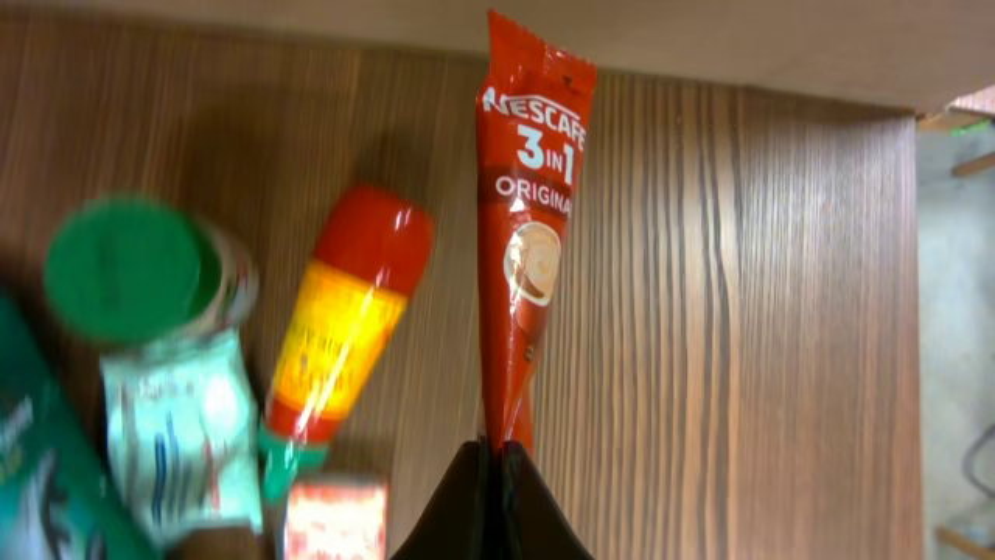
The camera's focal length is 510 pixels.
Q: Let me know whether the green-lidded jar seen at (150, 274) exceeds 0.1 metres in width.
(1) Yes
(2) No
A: 2
